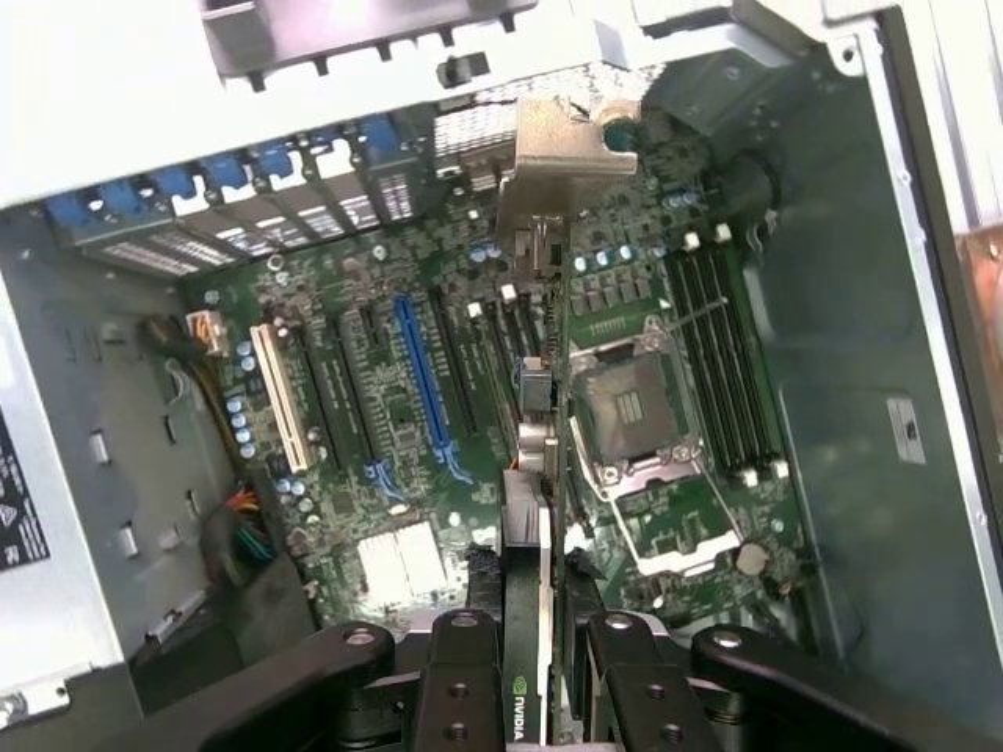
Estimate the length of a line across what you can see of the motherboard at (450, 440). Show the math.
True size ≈ 30.4 cm
Opposite edges: (278, 498), (755, 339)
Size in pixels = √((755 - 278)² + (498 - 339)²) = 503 px
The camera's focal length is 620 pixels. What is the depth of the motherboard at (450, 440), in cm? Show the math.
Distance from the camera = focal length · true size / size in pixels = 620 · 30.4 / 503 = 37.5 cm
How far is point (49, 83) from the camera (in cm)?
35.9
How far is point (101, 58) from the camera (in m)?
0.362
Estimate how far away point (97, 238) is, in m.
0.248
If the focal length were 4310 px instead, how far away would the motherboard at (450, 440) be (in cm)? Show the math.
Distance from the camera = focal length · true size / size in pixels = 4310 · 30.4 / 503 = 260.5 cm
